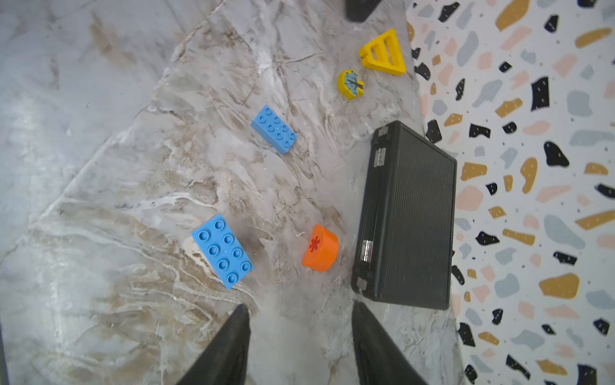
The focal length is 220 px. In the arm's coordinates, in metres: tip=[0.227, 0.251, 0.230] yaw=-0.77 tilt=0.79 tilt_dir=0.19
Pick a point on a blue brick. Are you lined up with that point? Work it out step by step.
Blue brick: pixel (216, 241)
Where the gripper would land if it went straight down: (233, 266)
Offset right in the picture ≈ -0.017 m
Offset up in the picture ≈ 0.022 m
Picture right, in the arm's axes = (cos(yaw), sin(yaw)) = (cos(-0.77), sin(-0.77)) = (0.718, -0.696)
Picture up, in the arm's axes = (-sin(yaw), cos(yaw)) = (0.696, 0.718)
Move = offset right × picture right + offset up × picture up = -0.017 × (0.718, -0.696) + 0.022 × (0.696, 0.718) = (0.003, 0.028) m
Goal = tip + move = (0.227, 0.251) + (0.003, 0.028) = (0.230, 0.279) m
Distance to move = √(0.003² + 0.028²) = 0.028 m
Lined up (within 0.02 m)? 0.028 ≥ 0.02, so no
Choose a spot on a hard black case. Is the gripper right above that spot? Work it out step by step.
Hard black case: pixel (402, 265)
Where the gripper would land if it went straight down: (233, 266)
Offset right in the picture ≈ 0.285 m
Offset up in the picture ≈ -0.022 m
Picture right, in the arm's axes = (cos(yaw), sin(yaw)) = (cos(-0.77), sin(-0.77)) = (0.718, -0.696)
Picture up, in the arm's axes = (-sin(yaw), cos(yaw)) = (0.696, 0.718)
Move = offset right × picture right + offset up × picture up = 0.285 × (0.718, -0.696) + (-0.022) × (0.696, 0.718) = (0.189, -0.214) m
Goal = tip + move = (0.227, 0.251) + (0.189, -0.214) = (0.416, 0.037) m
Distance to move = √(0.189² + (-0.214)²) = 0.286 m
Lined up (within 0.02 m)? 0.286 ≥ 0.02, so no
